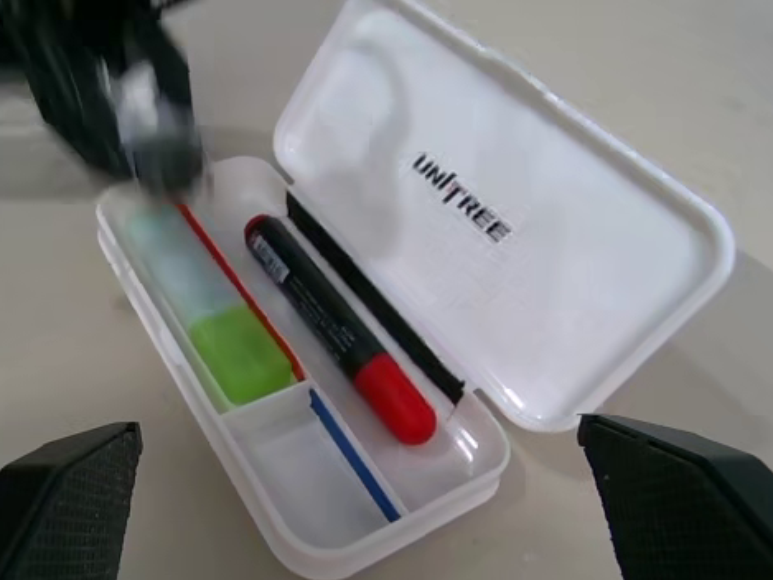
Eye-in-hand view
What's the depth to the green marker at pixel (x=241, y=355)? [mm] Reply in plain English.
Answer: Around 242 mm.
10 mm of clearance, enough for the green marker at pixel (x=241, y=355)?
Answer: No.
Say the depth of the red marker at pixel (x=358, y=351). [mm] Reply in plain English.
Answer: 247 mm.
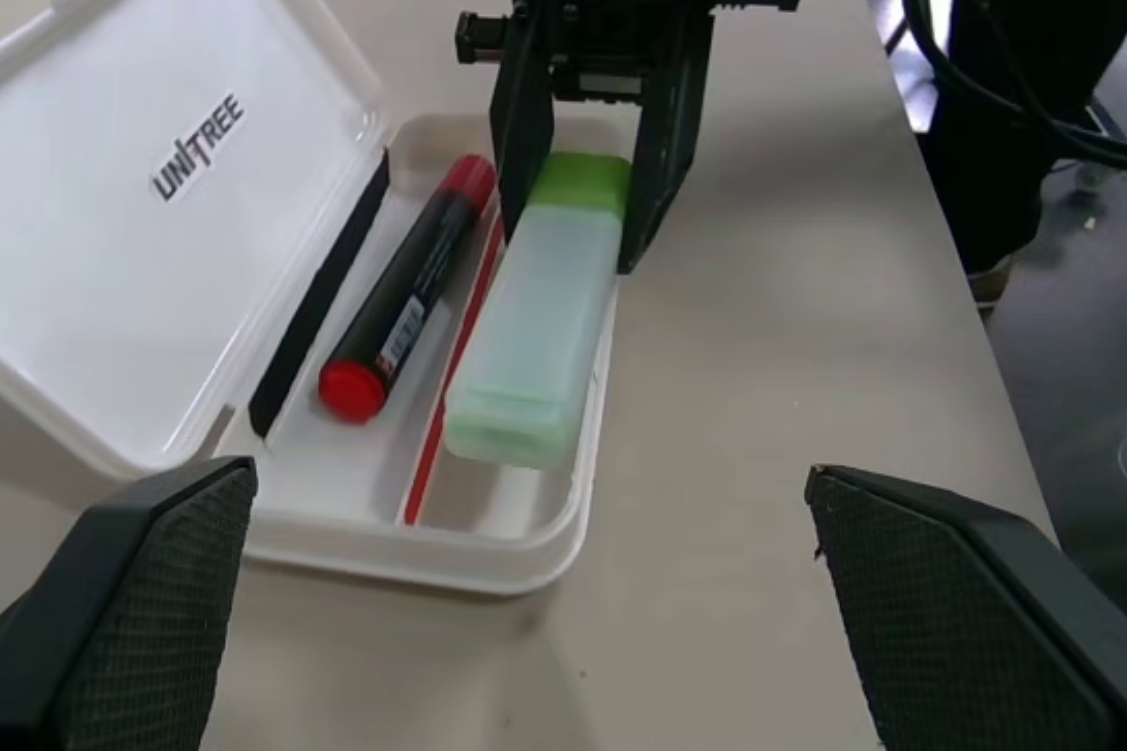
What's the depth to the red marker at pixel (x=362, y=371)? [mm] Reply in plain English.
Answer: Around 218 mm.
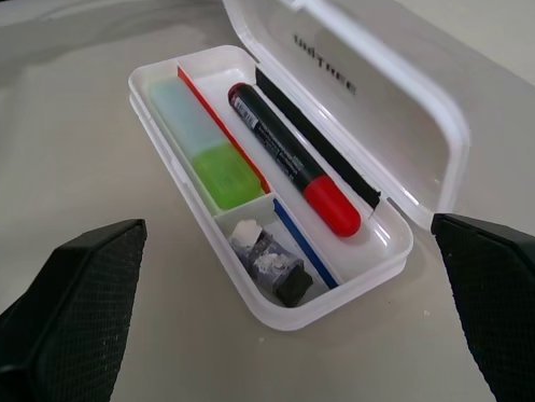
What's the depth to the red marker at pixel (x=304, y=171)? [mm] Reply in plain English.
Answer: Around 239 mm.
